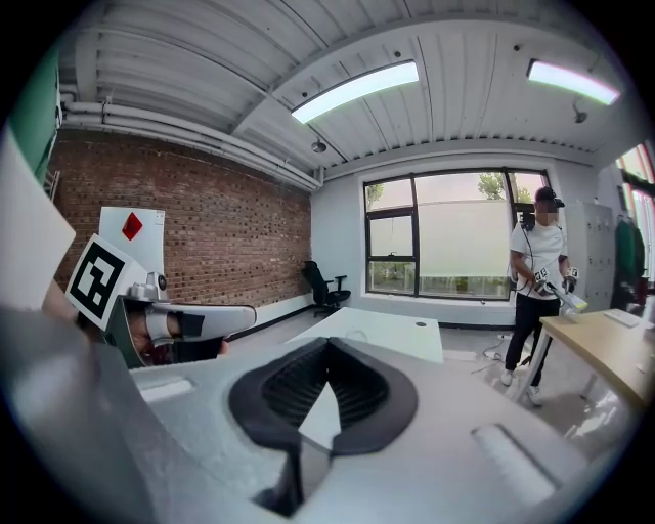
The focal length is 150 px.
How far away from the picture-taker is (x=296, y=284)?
2892mm

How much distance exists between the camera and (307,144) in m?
2.091

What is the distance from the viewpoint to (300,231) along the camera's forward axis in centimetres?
296.1

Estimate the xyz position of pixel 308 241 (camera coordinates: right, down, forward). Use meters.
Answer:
(-0.413, -0.455, 3.162)

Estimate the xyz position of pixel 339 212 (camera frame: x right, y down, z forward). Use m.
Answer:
(0.206, -0.969, 2.867)

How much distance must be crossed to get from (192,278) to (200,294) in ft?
0.668

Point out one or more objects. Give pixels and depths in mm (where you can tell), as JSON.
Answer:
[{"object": "red diamond", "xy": [132, 225]}, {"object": "brick wall", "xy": [225, 246], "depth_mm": 1796}]

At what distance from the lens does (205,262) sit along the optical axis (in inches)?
62.15

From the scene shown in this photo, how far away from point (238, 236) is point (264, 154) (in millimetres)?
1188

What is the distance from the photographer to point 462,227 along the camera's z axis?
6.575 ft

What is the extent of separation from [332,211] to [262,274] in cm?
175.2

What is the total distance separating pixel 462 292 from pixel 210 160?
4174 mm

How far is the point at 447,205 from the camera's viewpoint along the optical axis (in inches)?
82.88

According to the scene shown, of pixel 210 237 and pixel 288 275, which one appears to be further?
pixel 288 275

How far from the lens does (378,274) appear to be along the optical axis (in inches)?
111.61

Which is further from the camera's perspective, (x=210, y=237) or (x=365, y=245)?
(x=365, y=245)

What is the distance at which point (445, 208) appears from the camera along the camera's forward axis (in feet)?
6.979

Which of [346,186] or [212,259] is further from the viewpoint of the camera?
[346,186]
